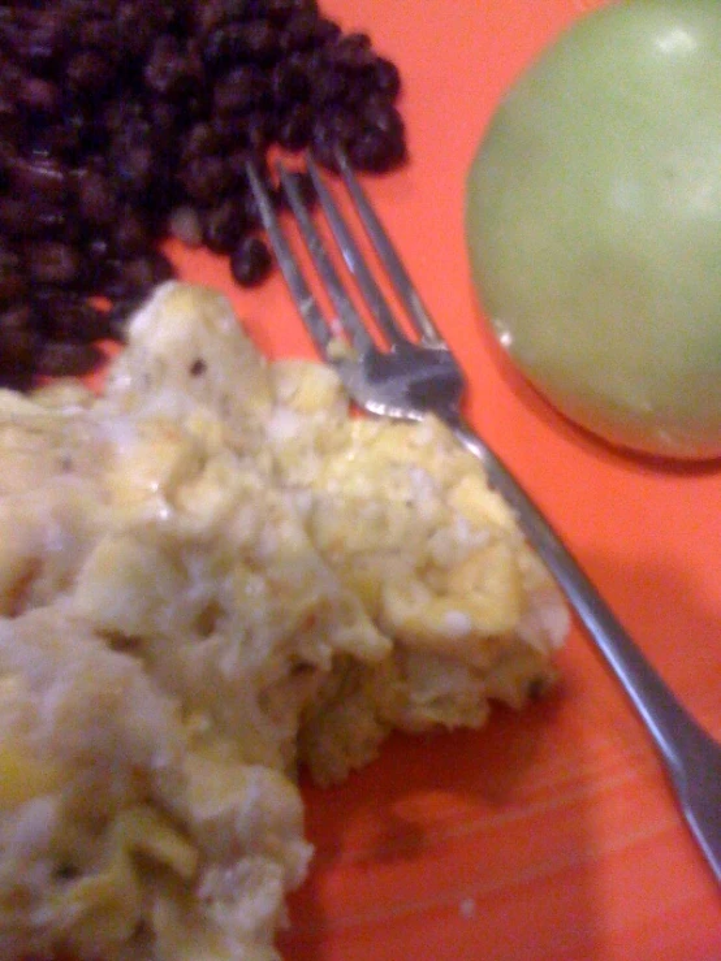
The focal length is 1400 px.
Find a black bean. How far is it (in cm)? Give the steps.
Location: (70, 316)
Edges: (34, 301), (108, 333)
Apparent size = sqrt((108 - 34)**2 + (333 - 301)**2) = 81 px
Physical size ~ 1.6 cm
Depth = focal length * physical size / apparent size = 1400 * 1.6 / 81 = 27.7 cm
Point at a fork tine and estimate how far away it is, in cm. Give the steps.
Location: (388, 254)
Edges: (336, 150), (435, 342)
Apparent size = sqrt((435 - 336)**2 + (342 - 150)**2) = 216 px
Physical size ~ 4.4 cm
Depth = focal length * physical size / apparent size = 1400 * 4.4 / 216 = 28.5 cm
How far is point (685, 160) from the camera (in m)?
0.23
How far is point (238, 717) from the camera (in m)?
0.21
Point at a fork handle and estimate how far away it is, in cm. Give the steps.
Location: (594, 614)
Edges: (456, 414), (690, 762)
Apparent size = sqrt((690 - 456)**2 + (762 - 414)**2) = 419 px
Physical size ~ 7.0 cm
Depth = focal length * physical size / apparent size = 1400 * 7.0 / 419 = 23.4 cm
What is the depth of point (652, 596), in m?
0.25
